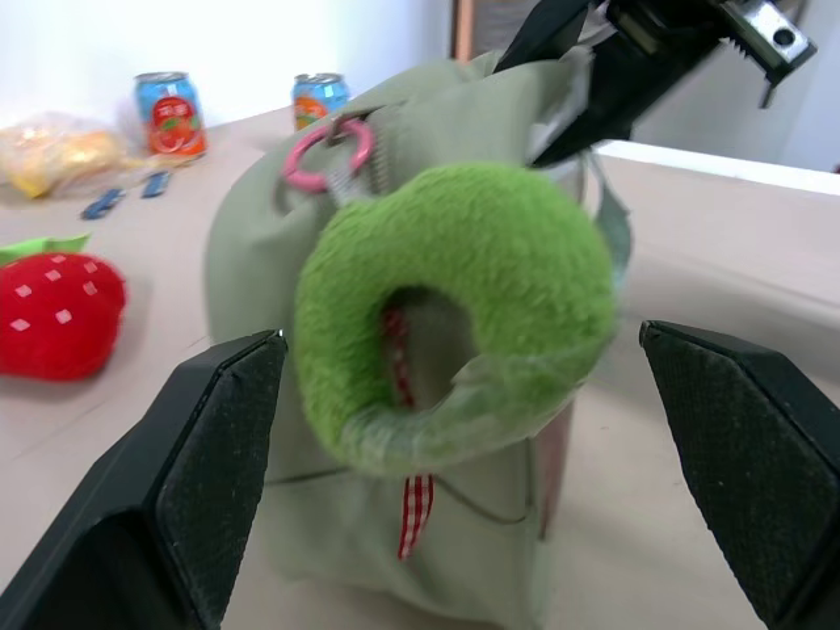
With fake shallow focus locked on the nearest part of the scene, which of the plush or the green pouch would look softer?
the green pouch
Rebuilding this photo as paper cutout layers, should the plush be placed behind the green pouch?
no
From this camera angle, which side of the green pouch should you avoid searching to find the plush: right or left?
left
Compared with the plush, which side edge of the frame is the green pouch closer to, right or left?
left
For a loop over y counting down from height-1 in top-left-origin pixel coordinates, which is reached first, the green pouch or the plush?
the green pouch
